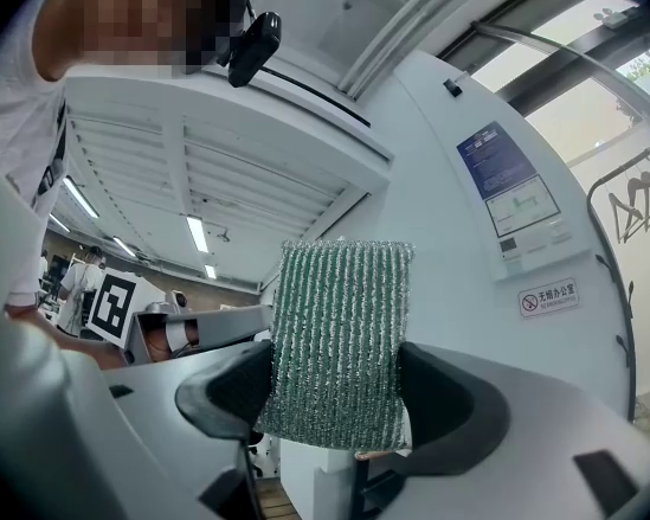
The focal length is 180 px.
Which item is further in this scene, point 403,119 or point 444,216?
point 403,119

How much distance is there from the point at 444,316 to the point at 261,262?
155.62 inches

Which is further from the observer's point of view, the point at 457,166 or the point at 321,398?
the point at 457,166

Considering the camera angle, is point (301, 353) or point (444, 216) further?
point (444, 216)

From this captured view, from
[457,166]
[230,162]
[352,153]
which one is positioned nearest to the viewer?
[457,166]

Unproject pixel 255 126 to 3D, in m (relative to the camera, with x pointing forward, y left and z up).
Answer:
(1.071, 0.519, 0.968)

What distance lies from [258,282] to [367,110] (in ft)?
17.70

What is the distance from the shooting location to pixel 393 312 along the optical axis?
0.277ft

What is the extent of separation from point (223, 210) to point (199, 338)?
283.4 centimetres

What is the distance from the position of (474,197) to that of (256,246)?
345.7 centimetres

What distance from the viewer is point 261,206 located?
7.715ft

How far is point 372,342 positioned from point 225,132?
204.6cm

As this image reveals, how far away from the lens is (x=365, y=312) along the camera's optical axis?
86 millimetres

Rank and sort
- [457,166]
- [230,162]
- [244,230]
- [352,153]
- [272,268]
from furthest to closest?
1. [272,268]
2. [244,230]
3. [230,162]
4. [352,153]
5. [457,166]

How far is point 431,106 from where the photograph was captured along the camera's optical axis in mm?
1128

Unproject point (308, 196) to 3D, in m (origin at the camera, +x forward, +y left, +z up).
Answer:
(2.140, 0.210, 0.795)

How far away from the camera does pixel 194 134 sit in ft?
4.41

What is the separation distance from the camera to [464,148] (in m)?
0.82

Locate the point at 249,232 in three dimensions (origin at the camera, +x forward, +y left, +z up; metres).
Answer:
(2.983, 1.326, 0.470)

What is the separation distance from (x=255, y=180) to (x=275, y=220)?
2.572 ft

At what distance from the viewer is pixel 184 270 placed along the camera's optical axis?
467.7 cm

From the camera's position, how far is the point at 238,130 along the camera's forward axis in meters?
1.10

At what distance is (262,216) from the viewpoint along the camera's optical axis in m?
2.55
